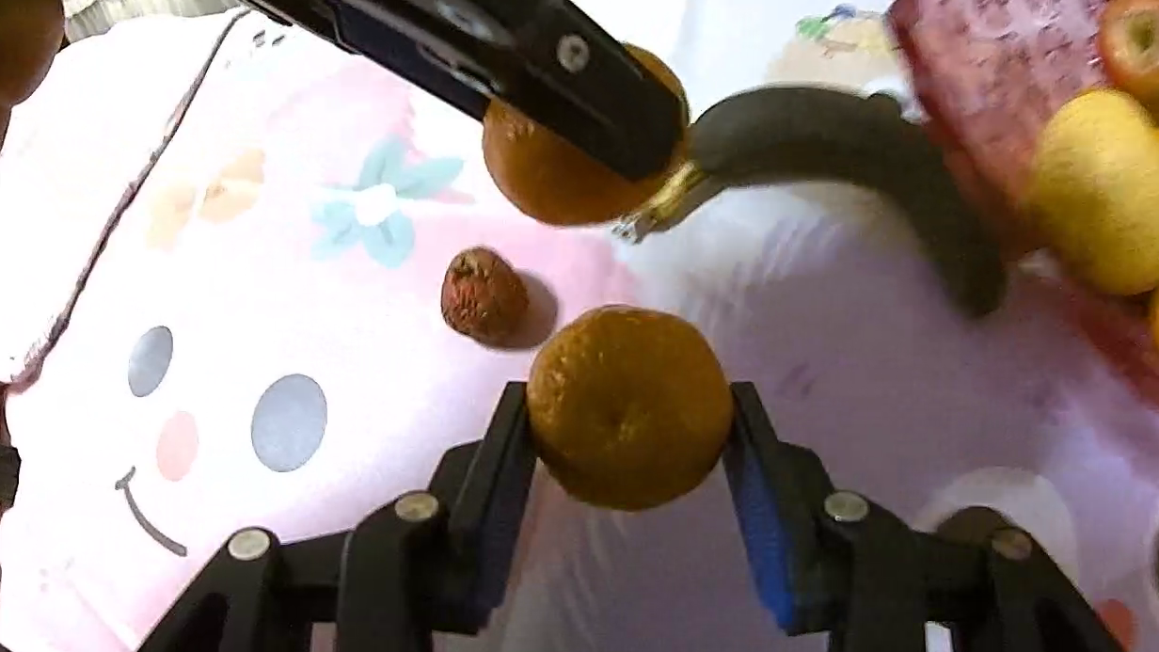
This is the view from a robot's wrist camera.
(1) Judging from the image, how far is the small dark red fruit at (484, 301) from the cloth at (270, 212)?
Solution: Around 15.6 centimeters, point to point.
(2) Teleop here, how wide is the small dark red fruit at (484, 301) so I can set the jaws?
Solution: Close to 3.0 centimeters.
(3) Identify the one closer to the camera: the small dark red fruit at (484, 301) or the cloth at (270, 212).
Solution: The small dark red fruit is closer.
